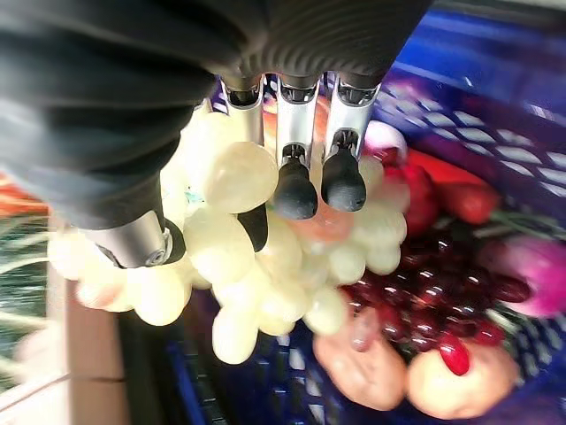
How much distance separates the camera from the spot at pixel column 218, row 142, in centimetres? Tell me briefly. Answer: Roughly 12.9 centimeters from the viewpoint.
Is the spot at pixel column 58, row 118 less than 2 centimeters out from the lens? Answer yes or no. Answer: no
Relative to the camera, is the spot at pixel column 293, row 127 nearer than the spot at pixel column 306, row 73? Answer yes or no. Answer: no
